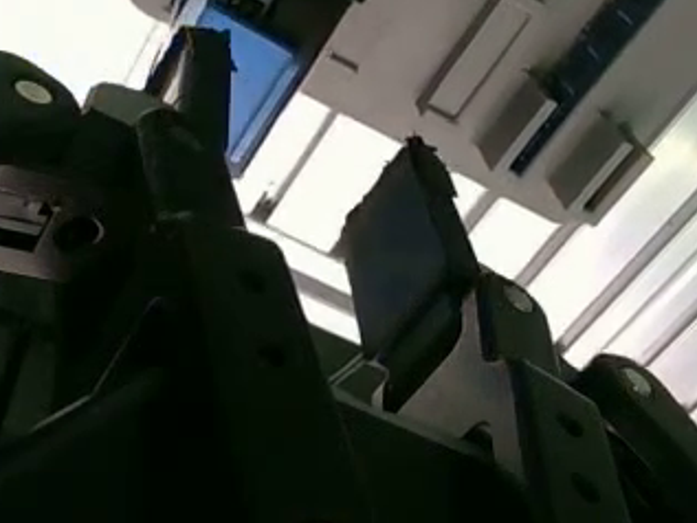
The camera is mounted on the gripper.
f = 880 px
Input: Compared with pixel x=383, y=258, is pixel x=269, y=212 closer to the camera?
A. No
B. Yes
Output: A. No
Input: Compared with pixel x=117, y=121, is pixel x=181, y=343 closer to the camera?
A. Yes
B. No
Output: A. Yes
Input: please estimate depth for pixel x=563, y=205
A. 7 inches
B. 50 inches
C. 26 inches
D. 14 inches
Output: D. 14 inches
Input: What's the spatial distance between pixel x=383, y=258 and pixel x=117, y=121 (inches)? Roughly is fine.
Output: 2 inches
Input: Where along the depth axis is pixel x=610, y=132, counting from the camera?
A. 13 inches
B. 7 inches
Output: A. 13 inches
